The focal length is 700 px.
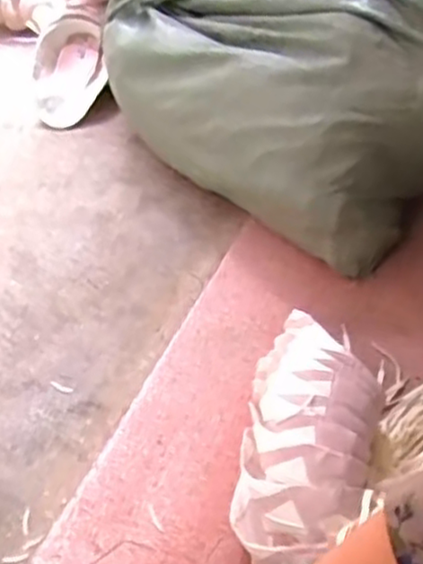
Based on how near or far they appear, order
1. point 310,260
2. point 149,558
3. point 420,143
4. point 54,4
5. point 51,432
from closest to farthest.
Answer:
point 149,558 → point 51,432 → point 420,143 → point 310,260 → point 54,4

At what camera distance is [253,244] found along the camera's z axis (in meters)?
1.296

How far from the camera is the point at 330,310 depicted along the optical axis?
120.6 cm

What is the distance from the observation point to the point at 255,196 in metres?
1.187

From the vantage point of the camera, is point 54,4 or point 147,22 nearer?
point 147,22

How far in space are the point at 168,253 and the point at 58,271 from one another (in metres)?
0.204

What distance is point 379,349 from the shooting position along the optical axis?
3.792 feet

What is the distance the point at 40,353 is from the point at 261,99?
1.818 feet

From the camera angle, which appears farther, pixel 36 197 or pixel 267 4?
pixel 36 197

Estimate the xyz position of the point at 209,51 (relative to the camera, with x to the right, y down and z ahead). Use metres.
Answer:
(-0.002, -0.393, 1.206)

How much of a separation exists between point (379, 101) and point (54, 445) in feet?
2.376

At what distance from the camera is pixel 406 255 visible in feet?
4.199

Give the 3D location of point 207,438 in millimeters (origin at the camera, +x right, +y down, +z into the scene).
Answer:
(-5, 231, 1028)

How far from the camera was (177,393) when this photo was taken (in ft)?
3.523

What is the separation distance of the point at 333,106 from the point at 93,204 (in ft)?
1.705

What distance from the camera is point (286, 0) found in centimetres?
120.1

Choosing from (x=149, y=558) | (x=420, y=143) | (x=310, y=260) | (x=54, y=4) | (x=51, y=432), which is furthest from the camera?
(x=54, y=4)

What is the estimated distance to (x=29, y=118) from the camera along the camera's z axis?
155.3 cm

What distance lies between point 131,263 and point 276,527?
59.0 centimetres

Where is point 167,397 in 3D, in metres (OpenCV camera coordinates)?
(-0.067, 0.176, 1.066)

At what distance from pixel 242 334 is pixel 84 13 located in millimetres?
903

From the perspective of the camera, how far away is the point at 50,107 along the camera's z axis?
5.094ft

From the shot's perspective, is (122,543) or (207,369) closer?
(122,543)
